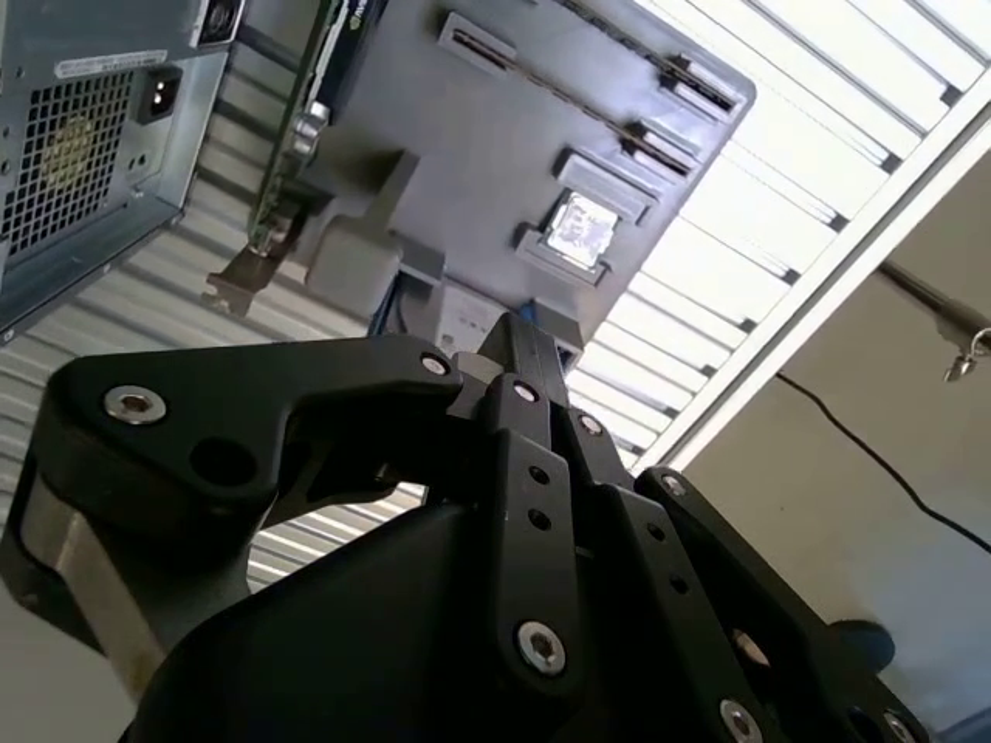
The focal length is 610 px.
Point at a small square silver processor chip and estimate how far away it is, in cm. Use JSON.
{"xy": [582, 225], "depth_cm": 34.6}
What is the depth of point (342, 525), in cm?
49.3
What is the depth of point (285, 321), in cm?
39.3
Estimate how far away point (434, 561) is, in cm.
7.6
